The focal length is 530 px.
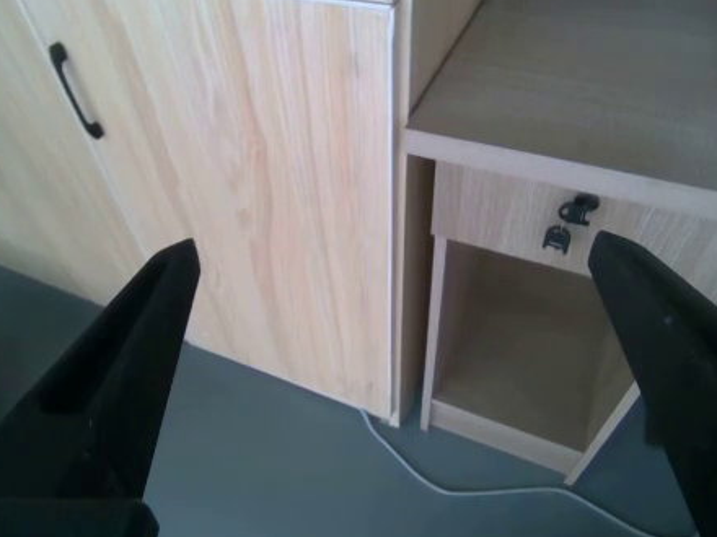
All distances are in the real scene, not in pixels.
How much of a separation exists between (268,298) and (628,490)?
2.312ft

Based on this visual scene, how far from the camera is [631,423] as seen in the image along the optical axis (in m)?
1.003

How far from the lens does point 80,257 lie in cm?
93.5

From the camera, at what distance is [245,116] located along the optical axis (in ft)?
1.816

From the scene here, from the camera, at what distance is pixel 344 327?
2.541 feet

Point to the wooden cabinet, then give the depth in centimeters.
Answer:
(263, 153), 58.1 centimeters

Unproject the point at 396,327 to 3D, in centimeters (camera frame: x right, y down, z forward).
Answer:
(5.3, 8.2, 73.8)

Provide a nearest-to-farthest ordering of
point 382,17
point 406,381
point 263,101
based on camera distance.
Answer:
point 382,17 → point 263,101 → point 406,381

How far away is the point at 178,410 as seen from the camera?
1017 mm

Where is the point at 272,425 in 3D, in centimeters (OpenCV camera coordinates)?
(-15.9, 29.6, 100.4)

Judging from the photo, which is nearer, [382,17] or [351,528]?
[382,17]

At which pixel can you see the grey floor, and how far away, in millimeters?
(294,479), 946 millimeters

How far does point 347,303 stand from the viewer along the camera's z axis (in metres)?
0.726

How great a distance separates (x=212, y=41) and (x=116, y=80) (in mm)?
150

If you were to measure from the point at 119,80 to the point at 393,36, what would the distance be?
322 mm

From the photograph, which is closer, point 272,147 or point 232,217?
point 272,147

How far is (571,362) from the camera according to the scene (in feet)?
3.132

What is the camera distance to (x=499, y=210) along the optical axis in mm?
536

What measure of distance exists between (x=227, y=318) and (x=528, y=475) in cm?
59.3
